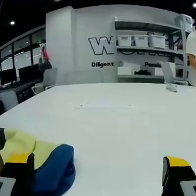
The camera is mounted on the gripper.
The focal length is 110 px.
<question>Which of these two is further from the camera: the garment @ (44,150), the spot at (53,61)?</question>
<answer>Probably the spot at (53,61).</answer>
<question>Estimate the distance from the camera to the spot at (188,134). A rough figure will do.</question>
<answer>Looks like 0.25 m.</answer>
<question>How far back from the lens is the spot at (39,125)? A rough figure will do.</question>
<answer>Close to 0.37 m.</answer>
